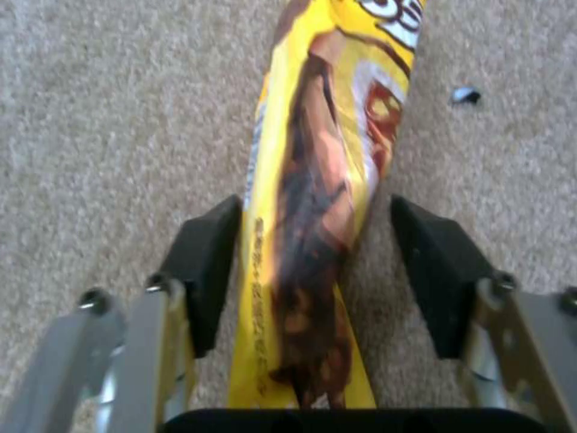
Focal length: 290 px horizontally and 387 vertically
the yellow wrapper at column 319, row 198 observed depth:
2.8 inches.
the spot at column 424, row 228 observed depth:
3.7 inches.
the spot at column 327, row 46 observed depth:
3.0 inches.
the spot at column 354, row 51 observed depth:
3.1 inches.
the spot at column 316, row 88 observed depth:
2.9 inches.
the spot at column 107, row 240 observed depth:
5.0 inches.
